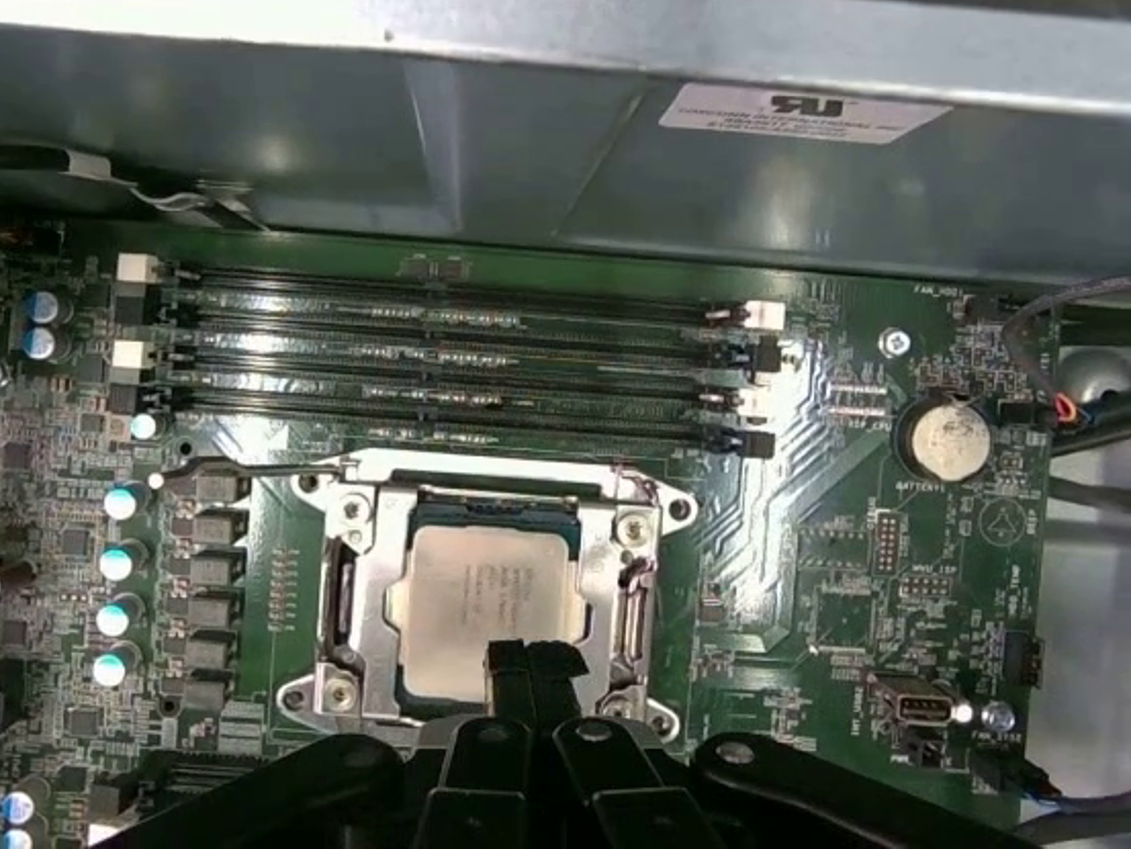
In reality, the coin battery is 2.4cm wide.
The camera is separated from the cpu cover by 20.0cm.
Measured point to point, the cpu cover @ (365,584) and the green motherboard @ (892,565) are 13.5cm apart.
